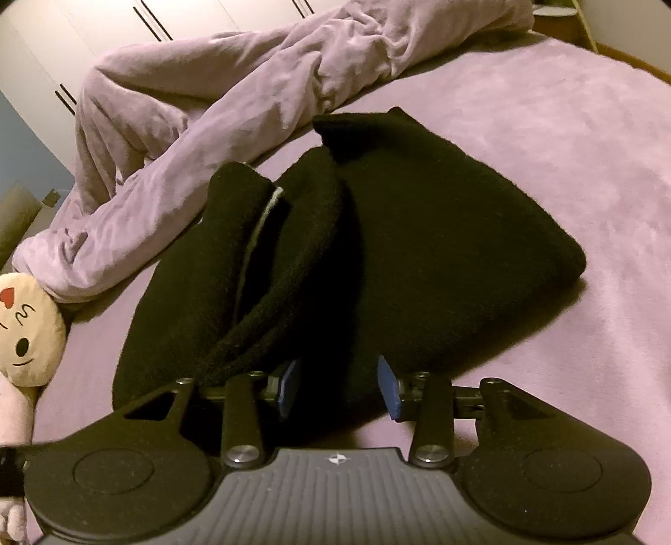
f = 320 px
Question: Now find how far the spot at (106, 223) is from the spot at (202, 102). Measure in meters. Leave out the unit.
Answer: 0.339

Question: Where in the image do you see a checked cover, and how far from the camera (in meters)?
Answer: No checked cover visible.

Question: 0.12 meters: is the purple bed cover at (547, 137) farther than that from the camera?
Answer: Yes.

